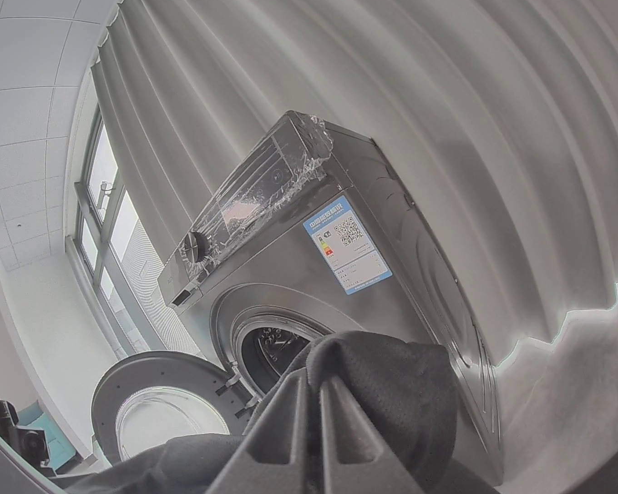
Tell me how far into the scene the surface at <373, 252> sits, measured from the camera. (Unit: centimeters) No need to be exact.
Its depth is about 27 cm.
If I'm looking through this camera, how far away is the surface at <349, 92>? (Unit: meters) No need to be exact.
The camera is 0.59 m from the surface at <349, 92>.
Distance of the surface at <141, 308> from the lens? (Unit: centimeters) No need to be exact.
The depth is 223 cm.
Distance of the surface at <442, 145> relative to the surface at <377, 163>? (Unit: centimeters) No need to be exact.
It's about 25 cm.
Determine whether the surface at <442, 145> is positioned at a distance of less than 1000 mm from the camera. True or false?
True
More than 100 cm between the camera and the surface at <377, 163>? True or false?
False
